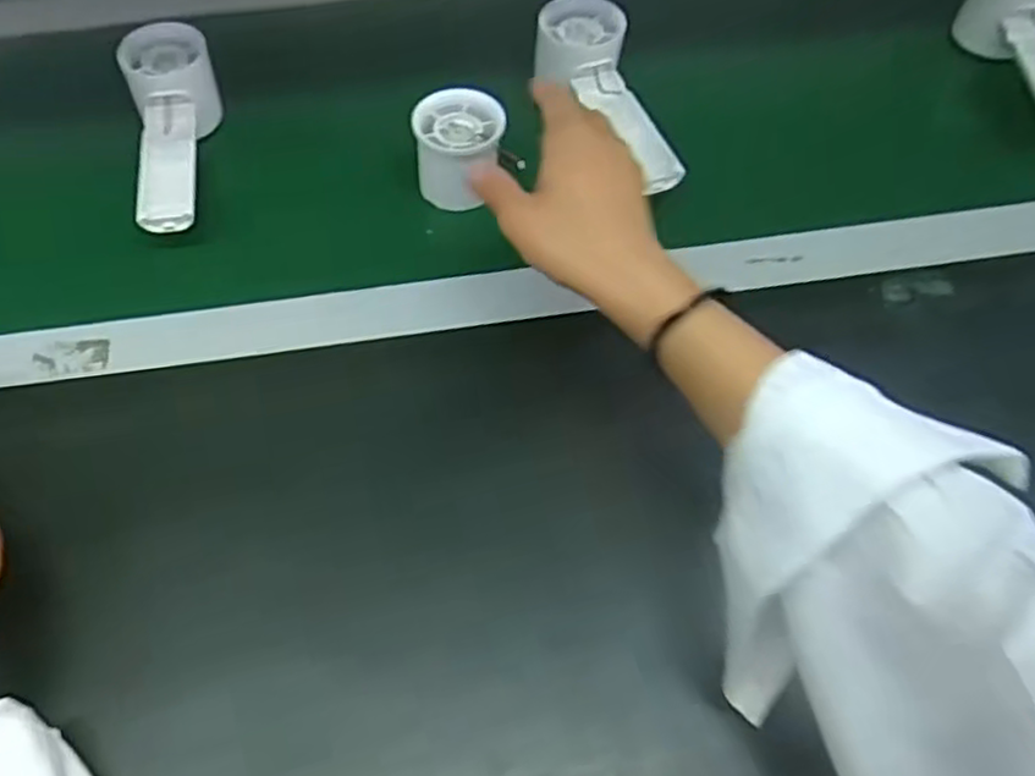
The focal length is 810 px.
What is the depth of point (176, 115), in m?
0.507
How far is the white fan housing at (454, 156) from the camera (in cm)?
52.2
